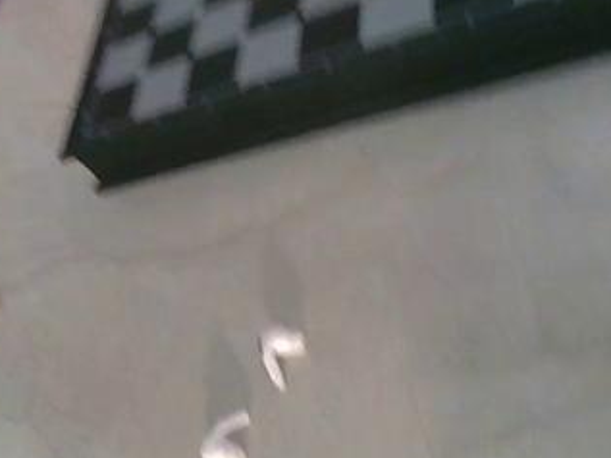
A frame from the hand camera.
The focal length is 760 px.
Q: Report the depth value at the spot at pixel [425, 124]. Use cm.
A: 43.7 cm
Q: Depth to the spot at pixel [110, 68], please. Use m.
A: 0.539 m
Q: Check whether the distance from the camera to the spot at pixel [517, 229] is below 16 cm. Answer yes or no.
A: no
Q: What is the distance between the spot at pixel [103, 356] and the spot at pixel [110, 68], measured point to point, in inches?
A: 8.4 in
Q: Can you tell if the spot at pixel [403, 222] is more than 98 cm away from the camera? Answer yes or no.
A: no
